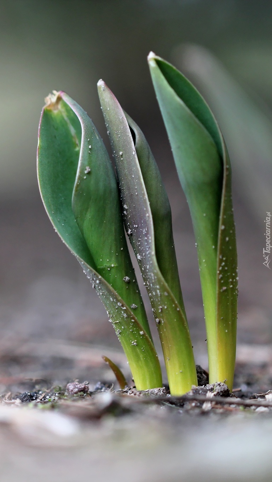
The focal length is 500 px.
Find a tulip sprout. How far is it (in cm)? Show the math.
Location: (146, 221)
Edges: (103, 81), (195, 382)
Size in the image = √((195 - 103)² + (382 - 81)²) = 315 px
Real size ≈ 8.4 cm
Distance from the camera = focal length × real size / size in the image = 500 × 8.4 / 315 = 13.3 cm
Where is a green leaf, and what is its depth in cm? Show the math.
Location: (204, 207)
Edges: (170, 64), (230, 387)
Size in the image = √((230 - 170)² + (387 - 64)²) = 329 px
Real size ≈ 8.3 cm
Distance from the camera = focal length × real size / size in the image = 500 × 8.3 / 329 = 12.6 cm
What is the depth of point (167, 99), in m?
0.120
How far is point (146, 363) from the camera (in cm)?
14.0
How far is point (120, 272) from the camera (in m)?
0.139
